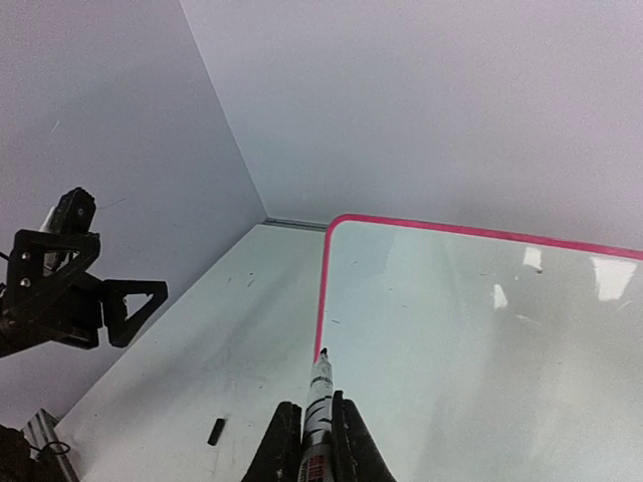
Operator: So is the spot at pixel <343, 70> further from the camera than 110 centimetres, would you say?
Robot: nope
Operator: Not the pixel distance, the real one: how far is the spot at pixel <502, 405> from the spot at pixel <343, 70> (centimeters)?
Robot: 55.1 centimetres
Operator: farther from camera: the spot at pixel <102, 283> than the white marker located at <319, 397>?
Robot: yep
Operator: how far away is the spot at pixel <334, 73> from the camera in this shot
I need it in centimeters.
Robot: 56.8 centimetres
